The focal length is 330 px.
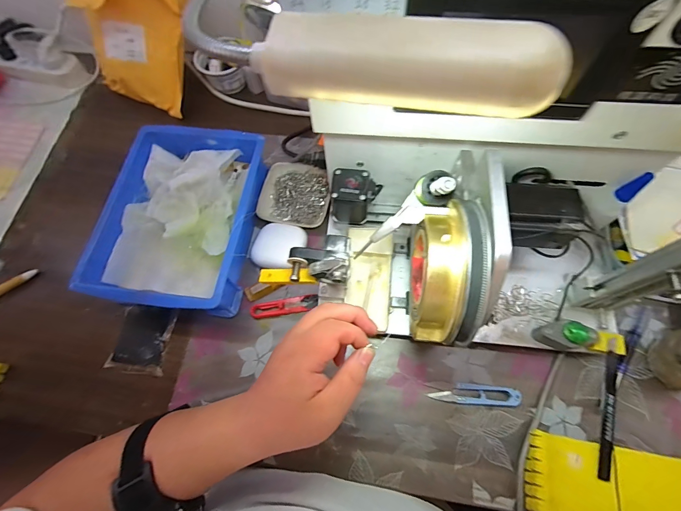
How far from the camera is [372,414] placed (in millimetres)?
384

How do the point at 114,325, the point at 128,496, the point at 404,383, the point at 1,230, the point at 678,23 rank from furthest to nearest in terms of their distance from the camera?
the point at 1,230 → the point at 114,325 → the point at 404,383 → the point at 128,496 → the point at 678,23

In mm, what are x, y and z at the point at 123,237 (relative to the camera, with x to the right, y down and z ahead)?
(-280, -23, 432)

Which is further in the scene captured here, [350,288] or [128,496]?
[350,288]

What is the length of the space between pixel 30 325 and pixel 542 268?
0.693 meters

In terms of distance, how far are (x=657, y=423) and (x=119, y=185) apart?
68.5 centimetres

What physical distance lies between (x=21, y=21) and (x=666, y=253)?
41.18 inches

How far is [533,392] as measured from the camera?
38.3cm

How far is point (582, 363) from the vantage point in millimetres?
391

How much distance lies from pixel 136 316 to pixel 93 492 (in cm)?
21.5

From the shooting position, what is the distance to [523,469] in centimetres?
35.0

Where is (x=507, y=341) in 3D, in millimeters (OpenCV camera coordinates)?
(193, 99, 386)

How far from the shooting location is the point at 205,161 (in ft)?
1.537

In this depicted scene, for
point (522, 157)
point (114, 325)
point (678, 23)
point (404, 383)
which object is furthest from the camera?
point (114, 325)

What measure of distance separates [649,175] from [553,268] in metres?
0.137

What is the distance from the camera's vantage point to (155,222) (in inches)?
17.59

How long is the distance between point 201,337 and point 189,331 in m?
0.018

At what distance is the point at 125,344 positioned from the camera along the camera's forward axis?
0.423 metres

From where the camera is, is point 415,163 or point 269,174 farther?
point 269,174

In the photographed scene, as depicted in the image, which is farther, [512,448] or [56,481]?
[512,448]

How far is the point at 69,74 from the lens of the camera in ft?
1.943

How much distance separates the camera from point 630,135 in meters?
0.260

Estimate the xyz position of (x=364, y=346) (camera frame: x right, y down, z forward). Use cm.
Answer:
(1.8, 7.0, 25.6)
